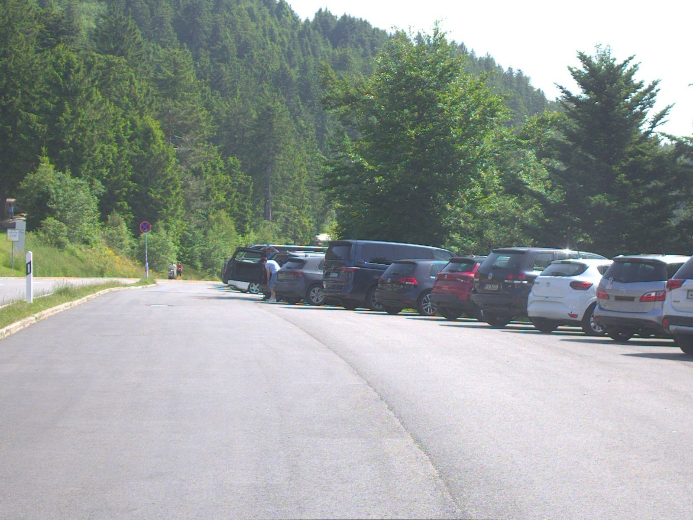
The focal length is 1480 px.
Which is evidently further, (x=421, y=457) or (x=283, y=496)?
(x=421, y=457)

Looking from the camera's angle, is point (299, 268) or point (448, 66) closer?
point (299, 268)

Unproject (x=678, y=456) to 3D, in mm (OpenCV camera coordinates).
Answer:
(2430, 1427, 10845)

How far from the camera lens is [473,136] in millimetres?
49681

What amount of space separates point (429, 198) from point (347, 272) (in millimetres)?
10362

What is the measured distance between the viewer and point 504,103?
165ft

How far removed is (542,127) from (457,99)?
11.3 ft

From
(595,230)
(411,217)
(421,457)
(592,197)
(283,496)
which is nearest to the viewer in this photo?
(283,496)

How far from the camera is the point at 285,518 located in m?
8.02

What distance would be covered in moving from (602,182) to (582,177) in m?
1.12

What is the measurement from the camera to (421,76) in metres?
50.3

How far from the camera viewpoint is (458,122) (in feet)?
162

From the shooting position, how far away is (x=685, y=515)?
8.38 m

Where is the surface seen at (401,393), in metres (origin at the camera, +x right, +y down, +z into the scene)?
(0.56, 1.33, 14.89)

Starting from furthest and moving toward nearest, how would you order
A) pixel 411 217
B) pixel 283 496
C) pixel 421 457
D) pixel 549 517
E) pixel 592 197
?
pixel 411 217 → pixel 592 197 → pixel 421 457 → pixel 283 496 → pixel 549 517

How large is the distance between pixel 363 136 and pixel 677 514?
5054 cm

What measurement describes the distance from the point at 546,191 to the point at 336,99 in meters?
19.1

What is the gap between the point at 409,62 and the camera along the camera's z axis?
5120 centimetres

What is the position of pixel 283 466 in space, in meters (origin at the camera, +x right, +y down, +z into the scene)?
(-0.42, 1.38, 10.03)

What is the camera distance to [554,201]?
43108 mm

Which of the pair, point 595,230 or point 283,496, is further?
point 595,230

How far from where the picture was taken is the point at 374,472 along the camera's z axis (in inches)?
382

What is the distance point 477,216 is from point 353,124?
13949mm
